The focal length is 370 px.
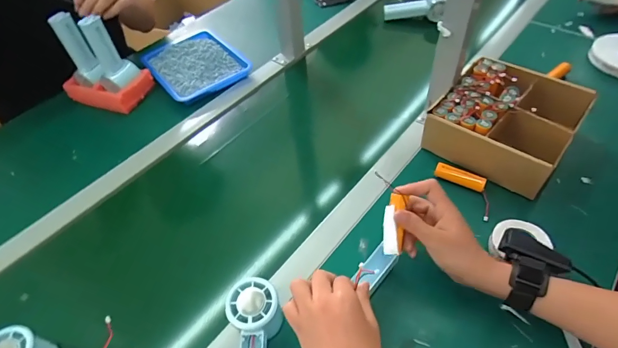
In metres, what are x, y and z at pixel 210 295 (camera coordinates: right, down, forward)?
(-0.299, 0.370, 1.123)

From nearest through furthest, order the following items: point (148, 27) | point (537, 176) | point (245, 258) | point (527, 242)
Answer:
point (527, 242)
point (537, 176)
point (148, 27)
point (245, 258)

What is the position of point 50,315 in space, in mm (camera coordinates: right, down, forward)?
(-628, 345, 896)

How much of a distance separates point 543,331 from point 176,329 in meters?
0.948

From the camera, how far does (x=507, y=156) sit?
507 mm

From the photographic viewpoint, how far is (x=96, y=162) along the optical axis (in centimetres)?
65.1

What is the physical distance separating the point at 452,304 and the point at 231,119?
0.688 m

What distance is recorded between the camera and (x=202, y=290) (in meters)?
1.110

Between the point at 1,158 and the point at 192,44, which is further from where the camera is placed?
the point at 192,44

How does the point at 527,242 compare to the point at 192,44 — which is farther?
the point at 192,44

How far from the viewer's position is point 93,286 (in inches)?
37.70

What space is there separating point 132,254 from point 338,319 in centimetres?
85.4

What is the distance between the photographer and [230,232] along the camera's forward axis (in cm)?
113.2

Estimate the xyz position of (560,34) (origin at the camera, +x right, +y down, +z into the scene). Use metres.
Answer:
(0.547, -0.303, 0.803)

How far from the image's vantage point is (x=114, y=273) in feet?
3.243

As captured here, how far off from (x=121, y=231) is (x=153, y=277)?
0.162 meters

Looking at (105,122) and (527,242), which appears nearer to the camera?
(527,242)

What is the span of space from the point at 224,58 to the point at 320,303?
609 mm

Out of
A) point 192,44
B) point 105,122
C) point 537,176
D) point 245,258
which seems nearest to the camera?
point 537,176

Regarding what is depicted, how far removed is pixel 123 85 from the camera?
71.5 centimetres

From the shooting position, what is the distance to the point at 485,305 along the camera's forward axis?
1.461 feet

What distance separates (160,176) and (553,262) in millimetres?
905

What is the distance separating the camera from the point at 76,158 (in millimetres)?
658
